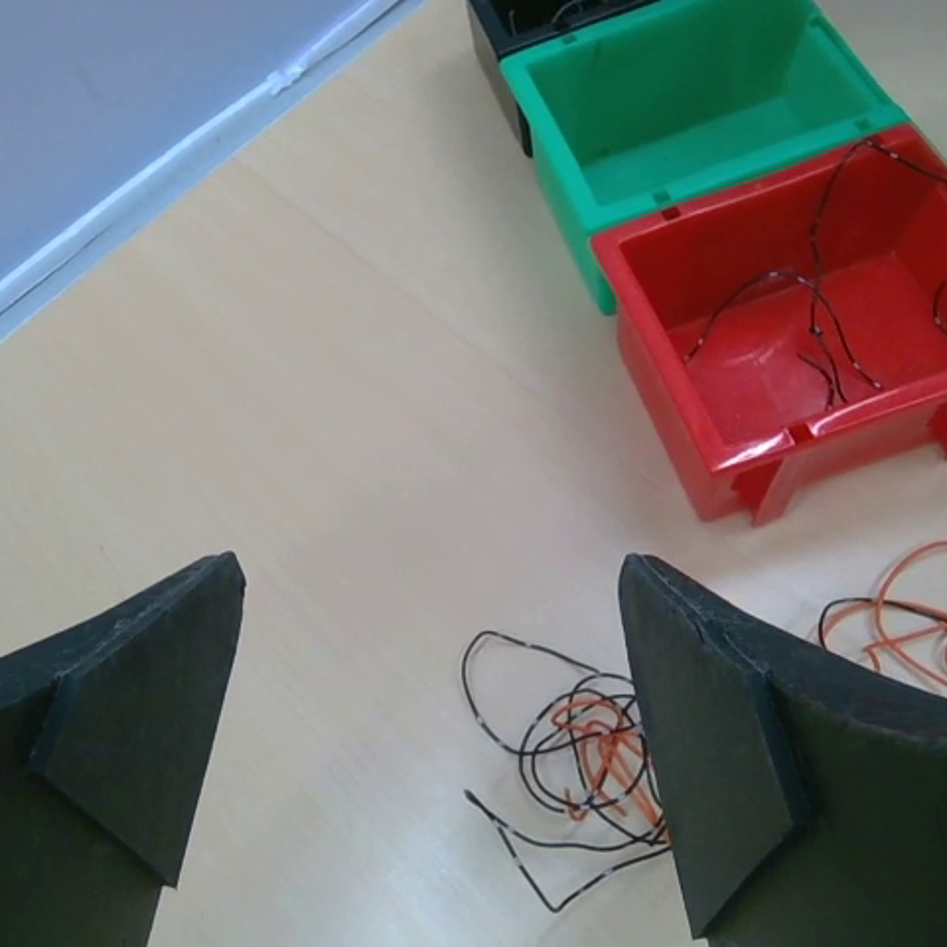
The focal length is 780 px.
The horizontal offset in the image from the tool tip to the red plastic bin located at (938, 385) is 17.6cm to the right.
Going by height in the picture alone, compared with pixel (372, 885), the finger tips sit higher.
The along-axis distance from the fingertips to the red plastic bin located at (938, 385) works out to 11.5cm.
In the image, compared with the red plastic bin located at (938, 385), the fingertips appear lower.
